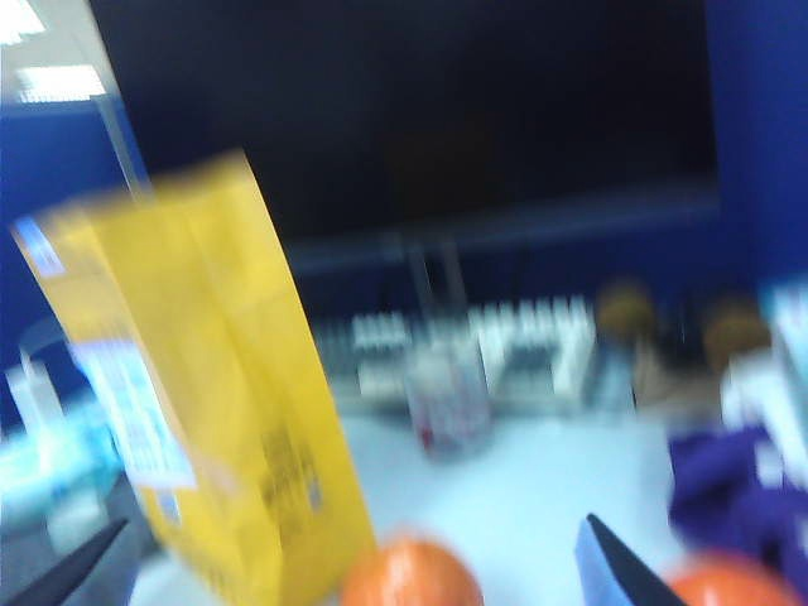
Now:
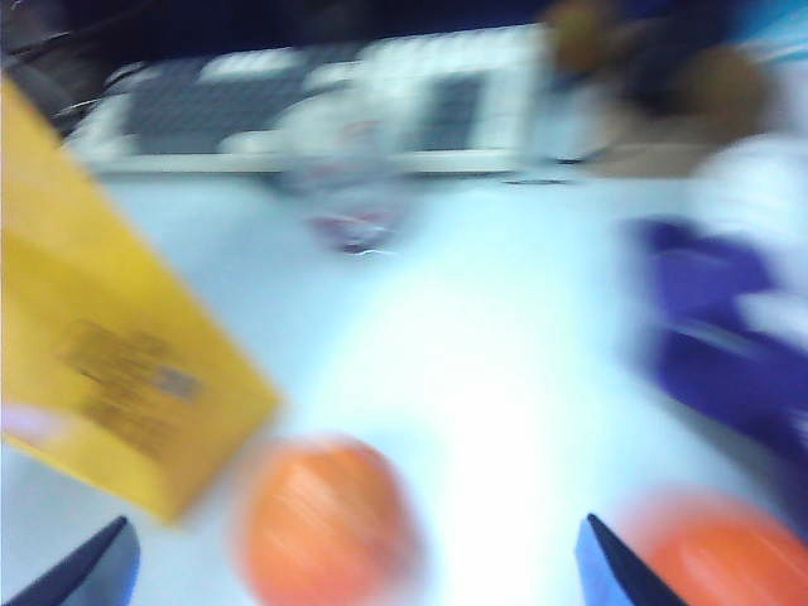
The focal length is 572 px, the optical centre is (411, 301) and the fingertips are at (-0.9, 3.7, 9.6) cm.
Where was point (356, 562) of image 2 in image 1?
out of view
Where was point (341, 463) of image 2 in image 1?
[427, 549]
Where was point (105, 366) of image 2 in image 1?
[280, 457]
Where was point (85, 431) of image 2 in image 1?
[253, 502]
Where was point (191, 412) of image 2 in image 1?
[314, 520]
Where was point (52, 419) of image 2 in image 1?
[240, 483]
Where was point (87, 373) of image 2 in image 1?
[269, 457]
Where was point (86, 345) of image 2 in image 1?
[275, 437]
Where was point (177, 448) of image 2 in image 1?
[297, 546]
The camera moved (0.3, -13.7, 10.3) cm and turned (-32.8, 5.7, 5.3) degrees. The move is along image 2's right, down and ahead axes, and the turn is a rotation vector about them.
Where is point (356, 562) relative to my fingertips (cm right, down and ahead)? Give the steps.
In image 1: out of view, so can't triangulate
Depth by eye ≈ 22.3 cm
Right of the camera = (x - centre x) · depth / focal length = (356 - 411) · 22.3 / 572 = -2.1 cm
Down from the camera = (y - centre y) · depth / focal length = (562 - 301) · 22.3 / 572 = 10.2 cm
Offset = (right, down, depth) - fingertips = (-2.1, 10.2, 22.3) - (-0.9, 3.7, 9.6) = (-1.2, 6.5, 12.7) cm
Would the fingertips close on that exact spot? no
